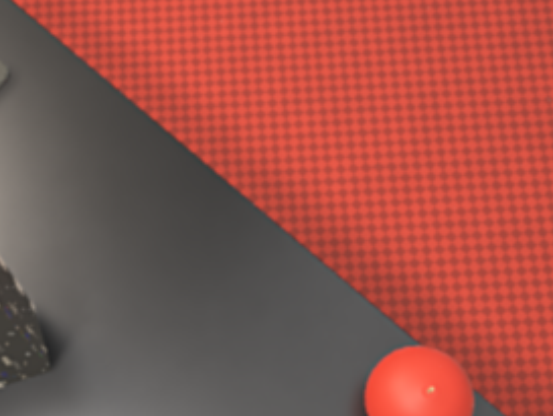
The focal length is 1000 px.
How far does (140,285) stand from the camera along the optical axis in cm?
82.7

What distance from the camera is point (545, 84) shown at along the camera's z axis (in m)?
1.79

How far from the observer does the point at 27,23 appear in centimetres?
90.3

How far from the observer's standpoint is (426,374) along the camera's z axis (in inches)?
29.27
